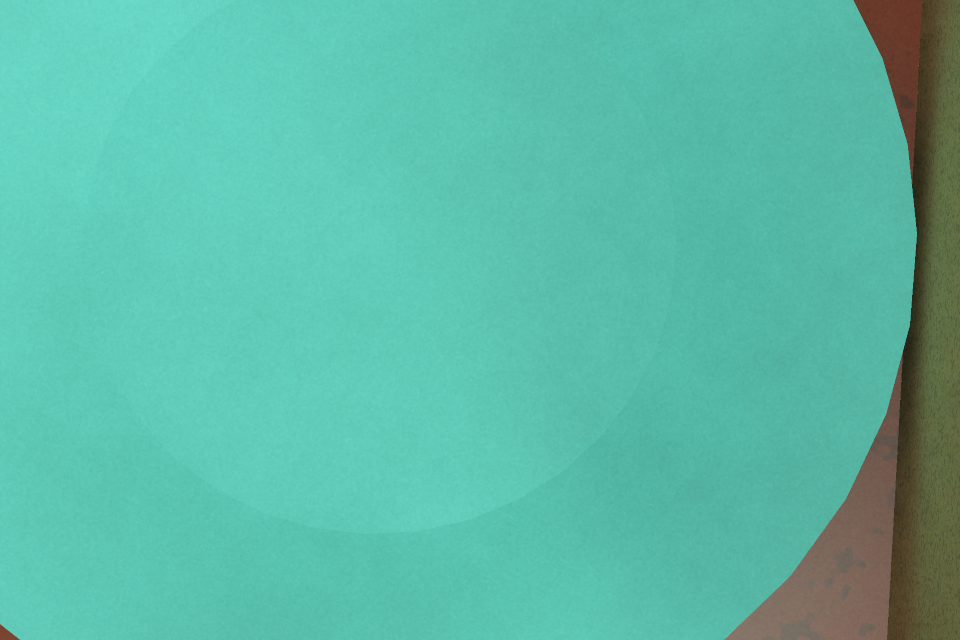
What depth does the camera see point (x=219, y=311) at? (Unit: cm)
Roughly 42.0 centimeters
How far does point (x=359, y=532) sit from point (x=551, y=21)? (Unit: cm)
Roughly 10.6 centimeters
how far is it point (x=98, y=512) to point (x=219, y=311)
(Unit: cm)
Roughly 4.4 centimeters
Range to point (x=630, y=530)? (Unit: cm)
Roughly 40.4 centimeters
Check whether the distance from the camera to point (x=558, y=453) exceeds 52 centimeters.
No
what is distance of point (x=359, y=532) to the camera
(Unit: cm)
Roughly 41.0 centimeters
